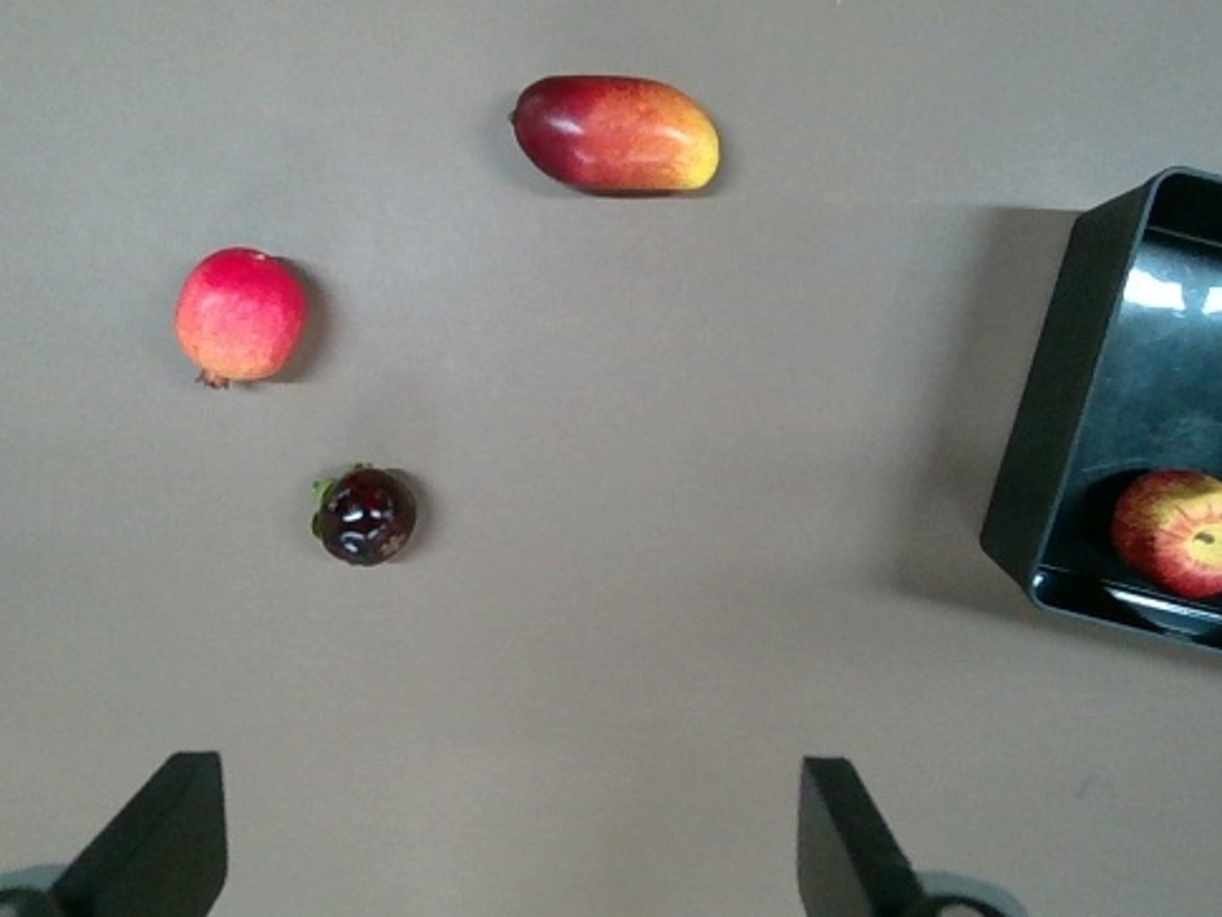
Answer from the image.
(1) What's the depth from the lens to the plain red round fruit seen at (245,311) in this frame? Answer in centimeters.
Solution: 56.7 centimeters
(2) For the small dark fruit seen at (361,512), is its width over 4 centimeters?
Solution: yes
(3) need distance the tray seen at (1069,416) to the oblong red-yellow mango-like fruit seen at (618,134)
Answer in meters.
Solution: 0.294 meters
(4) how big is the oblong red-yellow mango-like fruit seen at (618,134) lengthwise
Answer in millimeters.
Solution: 119 millimeters
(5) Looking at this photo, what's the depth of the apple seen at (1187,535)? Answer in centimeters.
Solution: 55.5 centimeters
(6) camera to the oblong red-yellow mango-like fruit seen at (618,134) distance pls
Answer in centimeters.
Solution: 55.4 centimeters
